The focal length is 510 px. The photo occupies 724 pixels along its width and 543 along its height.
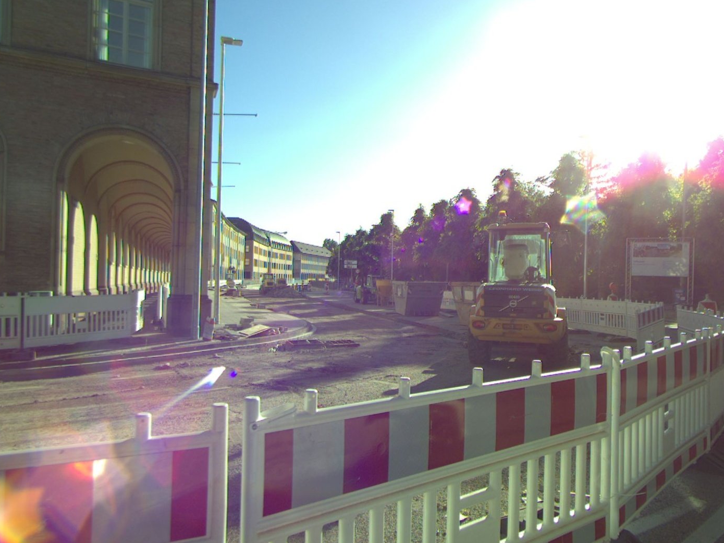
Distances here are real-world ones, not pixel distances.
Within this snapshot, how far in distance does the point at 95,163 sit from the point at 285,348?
812 centimetres

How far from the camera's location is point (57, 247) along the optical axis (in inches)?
452

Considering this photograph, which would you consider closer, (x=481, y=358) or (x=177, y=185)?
(x=481, y=358)

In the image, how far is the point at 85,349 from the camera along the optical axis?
969cm

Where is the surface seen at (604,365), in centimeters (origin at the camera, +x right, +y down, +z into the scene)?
(433, 161, 912)

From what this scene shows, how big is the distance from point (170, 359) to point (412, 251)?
4812 centimetres

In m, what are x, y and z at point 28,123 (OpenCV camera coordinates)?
(-7.25, -3.09, 11.21)

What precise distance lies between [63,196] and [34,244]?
149 centimetres

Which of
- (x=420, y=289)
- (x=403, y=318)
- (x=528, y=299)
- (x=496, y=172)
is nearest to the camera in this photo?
(x=528, y=299)

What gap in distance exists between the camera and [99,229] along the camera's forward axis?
2017 cm

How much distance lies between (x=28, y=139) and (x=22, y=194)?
1.15 metres

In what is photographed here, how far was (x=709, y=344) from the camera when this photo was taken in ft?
16.6

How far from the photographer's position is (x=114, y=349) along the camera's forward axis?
9.76 meters

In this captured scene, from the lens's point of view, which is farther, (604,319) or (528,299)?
(604,319)

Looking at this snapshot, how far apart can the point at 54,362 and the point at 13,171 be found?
4729mm

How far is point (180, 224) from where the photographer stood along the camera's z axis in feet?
41.0

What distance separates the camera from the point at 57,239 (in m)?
11.5

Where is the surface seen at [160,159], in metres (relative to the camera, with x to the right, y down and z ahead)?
(-4.93, -2.63, 12.60)

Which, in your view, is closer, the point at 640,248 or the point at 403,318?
the point at 403,318

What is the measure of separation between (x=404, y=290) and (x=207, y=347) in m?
13.2

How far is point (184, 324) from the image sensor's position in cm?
1244

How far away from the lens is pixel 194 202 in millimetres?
11930

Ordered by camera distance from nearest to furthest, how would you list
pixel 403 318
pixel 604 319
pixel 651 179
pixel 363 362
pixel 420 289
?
pixel 363 362
pixel 604 319
pixel 403 318
pixel 420 289
pixel 651 179
